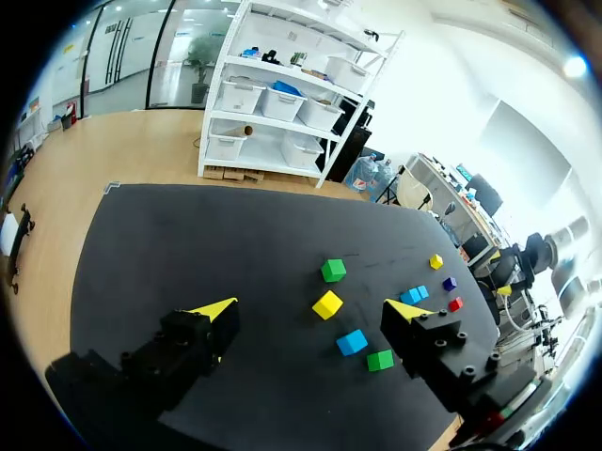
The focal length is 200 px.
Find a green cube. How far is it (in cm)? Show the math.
Pixel: (333, 270)
Opposite edges: (322, 273), (344, 267)
Apparent size = sqrt((344 - 322)^2 + (273 - 267)^2) = 23 px
Real size: about 3.9 cm
Depth = focal length * real size / apparent size = 200 * 3.9 / 23 = 33.9 cm
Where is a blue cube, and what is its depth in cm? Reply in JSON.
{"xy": [354, 342], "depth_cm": 25.1}
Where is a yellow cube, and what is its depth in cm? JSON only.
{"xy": [329, 303], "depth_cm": 28.2}
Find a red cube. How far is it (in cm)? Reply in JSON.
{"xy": [456, 304], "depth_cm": 41.5}
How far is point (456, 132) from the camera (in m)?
2.353
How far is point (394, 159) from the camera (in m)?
2.648
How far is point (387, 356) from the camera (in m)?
0.248
